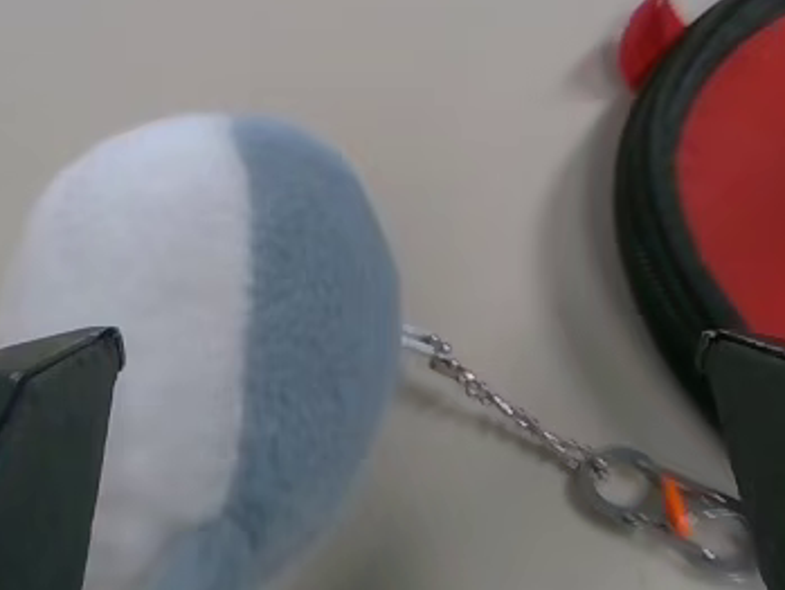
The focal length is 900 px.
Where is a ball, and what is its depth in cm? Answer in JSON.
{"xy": [196, 325], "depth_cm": 12.3}
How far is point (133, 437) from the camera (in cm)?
11.8
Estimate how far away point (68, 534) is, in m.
0.084
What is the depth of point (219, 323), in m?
0.123
